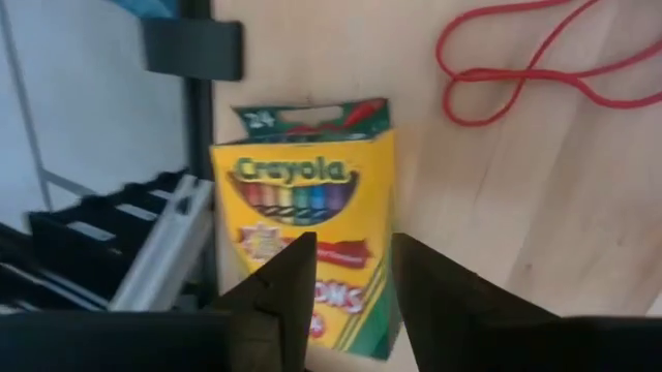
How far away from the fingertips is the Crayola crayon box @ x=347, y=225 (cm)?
2.3 cm
